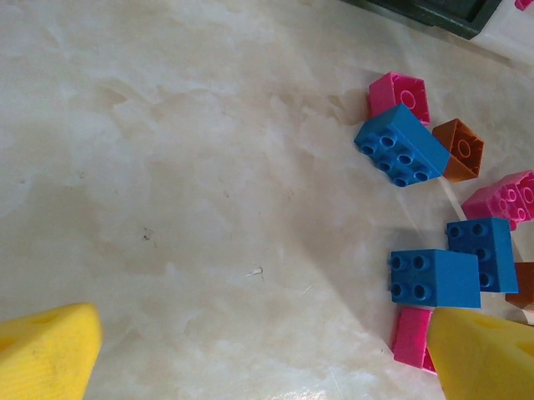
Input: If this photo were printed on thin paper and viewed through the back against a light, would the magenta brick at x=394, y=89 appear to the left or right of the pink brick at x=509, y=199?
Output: right
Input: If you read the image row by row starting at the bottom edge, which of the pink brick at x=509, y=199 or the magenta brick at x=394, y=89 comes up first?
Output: the pink brick
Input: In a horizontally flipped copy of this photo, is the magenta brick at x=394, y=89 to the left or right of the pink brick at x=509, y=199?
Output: right
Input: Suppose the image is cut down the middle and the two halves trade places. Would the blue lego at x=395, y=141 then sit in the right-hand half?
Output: no
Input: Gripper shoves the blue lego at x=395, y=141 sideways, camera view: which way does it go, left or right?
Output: right
